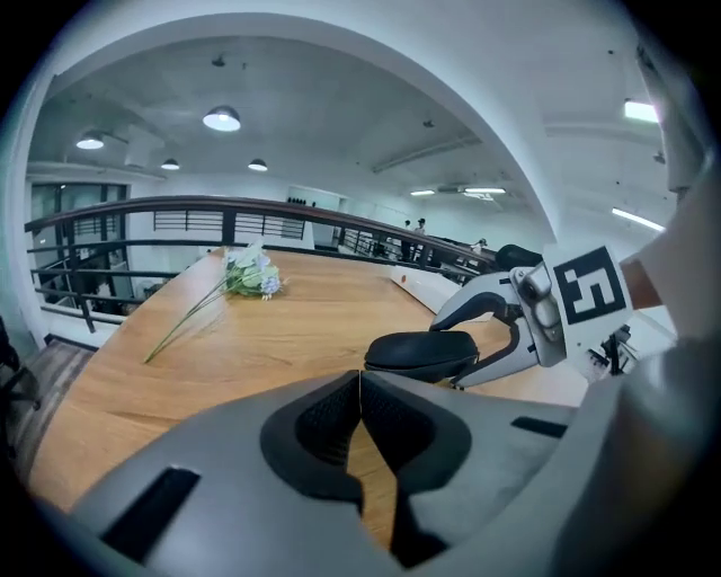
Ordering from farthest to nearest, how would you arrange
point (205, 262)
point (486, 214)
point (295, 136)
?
1. point (486, 214)
2. point (295, 136)
3. point (205, 262)

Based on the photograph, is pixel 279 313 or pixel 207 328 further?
pixel 279 313

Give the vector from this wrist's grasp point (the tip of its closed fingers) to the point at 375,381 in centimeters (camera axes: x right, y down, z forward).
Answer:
(0.2, 0.1, -1.8)

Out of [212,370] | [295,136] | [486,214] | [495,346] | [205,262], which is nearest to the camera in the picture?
[212,370]

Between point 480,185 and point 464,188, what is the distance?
1.504 feet

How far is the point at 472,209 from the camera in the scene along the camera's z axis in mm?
4240

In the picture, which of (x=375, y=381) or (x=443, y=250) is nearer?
(x=375, y=381)

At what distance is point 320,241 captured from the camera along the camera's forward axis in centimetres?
592.2

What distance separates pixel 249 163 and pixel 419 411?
18.703 ft

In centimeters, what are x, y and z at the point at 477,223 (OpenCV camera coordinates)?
(340.0, -185.7, 416.8)

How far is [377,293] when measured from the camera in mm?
501

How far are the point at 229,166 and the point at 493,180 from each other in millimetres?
6950

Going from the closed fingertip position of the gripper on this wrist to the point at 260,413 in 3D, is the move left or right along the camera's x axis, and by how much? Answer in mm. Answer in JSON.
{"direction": "left", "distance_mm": 51}

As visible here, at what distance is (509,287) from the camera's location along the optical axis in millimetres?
145

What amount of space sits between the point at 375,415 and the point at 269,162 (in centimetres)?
572.7

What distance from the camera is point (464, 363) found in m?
0.162

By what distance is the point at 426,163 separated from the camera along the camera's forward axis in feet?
12.567

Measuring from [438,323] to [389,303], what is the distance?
25.8cm

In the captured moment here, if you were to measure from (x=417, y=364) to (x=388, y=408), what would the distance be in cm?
8.4

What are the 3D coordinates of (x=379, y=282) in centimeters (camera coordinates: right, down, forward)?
(7.3, -2.1, 61.3)

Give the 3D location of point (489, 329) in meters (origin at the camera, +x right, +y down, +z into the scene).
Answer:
(0.389, 0.124, 0.429)

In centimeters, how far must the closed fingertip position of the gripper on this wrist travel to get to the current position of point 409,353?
6.2

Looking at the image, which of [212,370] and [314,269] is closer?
[212,370]

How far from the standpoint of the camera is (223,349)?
17.7 centimetres

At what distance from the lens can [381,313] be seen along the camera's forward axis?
0.383 m

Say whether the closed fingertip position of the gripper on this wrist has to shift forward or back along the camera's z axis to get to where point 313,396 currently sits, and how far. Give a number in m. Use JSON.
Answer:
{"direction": "back", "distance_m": 0.035}

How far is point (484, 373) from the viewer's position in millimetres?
141
